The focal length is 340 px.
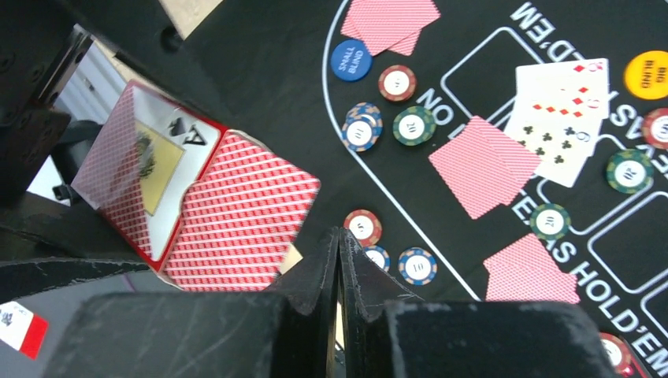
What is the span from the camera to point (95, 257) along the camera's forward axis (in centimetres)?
12.8

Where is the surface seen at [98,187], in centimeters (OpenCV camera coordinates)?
(-11.6, -0.3, 16.2)

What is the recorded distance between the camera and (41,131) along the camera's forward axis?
131 millimetres

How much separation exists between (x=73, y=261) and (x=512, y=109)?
39.6 centimetres

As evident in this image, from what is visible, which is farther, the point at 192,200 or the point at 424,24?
the point at 424,24

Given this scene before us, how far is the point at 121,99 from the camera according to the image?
0.559ft

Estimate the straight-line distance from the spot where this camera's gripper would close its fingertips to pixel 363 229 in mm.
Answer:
241

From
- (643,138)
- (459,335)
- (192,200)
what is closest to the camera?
(459,335)

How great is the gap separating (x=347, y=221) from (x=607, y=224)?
10.86 inches

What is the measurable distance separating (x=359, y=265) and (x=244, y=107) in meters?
0.378

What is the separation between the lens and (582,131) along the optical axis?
359 mm

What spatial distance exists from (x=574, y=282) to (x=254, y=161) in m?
0.387

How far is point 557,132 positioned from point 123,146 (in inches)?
15.55

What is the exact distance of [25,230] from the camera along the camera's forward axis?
0.118m

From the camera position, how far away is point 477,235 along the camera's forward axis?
382 millimetres

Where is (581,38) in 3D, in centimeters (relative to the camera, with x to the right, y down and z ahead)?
(25.5, -16.4, 35.7)

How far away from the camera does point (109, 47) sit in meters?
0.097

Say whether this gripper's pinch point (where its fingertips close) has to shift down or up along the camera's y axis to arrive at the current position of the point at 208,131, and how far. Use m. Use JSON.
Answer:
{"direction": "up", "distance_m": 0.051}

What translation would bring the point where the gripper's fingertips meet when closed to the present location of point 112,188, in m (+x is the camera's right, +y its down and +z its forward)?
(-0.104, -0.028, 0.009)

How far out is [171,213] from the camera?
13.7cm

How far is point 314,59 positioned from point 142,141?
29.9 centimetres

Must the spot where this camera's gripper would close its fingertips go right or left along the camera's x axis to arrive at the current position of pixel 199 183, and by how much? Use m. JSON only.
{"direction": "left", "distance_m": 0.054}

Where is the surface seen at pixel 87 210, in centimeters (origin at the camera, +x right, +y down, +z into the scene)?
(-11.9, 0.8, 15.8)

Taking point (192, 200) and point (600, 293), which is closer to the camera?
point (192, 200)

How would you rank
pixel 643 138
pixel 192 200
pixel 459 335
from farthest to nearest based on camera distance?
pixel 643 138 → pixel 192 200 → pixel 459 335

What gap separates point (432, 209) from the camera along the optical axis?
0.391 meters

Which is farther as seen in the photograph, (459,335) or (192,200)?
(192,200)
